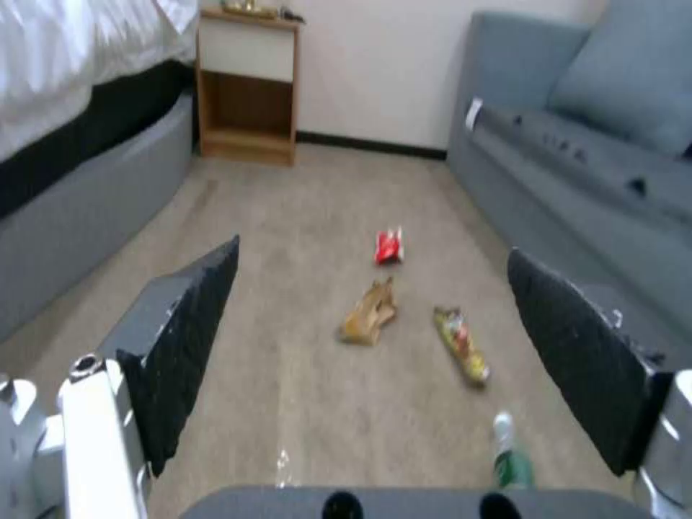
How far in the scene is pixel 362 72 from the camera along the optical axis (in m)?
1.765

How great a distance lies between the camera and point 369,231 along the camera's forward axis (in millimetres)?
1224

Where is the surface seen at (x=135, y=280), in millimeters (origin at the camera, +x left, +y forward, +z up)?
(515, 852, -41)

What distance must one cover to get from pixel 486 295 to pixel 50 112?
41.67 inches

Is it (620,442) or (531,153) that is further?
(531,153)

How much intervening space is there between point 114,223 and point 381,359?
0.722 meters

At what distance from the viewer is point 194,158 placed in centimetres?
148.5

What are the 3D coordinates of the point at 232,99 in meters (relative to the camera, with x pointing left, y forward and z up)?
(0.552, 1.700, 0.574)

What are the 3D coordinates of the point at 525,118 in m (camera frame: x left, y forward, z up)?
(-0.636, 1.248, 0.372)

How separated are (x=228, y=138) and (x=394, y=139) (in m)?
0.855

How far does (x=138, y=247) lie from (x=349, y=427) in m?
0.697

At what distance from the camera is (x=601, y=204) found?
2.766 feet

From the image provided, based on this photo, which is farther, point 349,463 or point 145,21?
point 145,21

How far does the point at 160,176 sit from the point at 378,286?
0.727 meters

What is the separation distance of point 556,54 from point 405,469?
5.445 feet

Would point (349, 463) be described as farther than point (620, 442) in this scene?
Yes

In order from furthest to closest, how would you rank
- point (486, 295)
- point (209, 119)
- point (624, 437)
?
1. point (209, 119)
2. point (486, 295)
3. point (624, 437)

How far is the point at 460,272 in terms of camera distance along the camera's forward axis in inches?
43.50

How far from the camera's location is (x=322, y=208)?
1.298 metres

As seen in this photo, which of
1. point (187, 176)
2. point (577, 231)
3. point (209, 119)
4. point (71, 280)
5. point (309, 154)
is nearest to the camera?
point (71, 280)

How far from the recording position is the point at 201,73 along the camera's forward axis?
1413mm

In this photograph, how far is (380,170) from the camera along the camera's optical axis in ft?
5.536

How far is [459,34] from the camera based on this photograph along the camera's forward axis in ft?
5.678
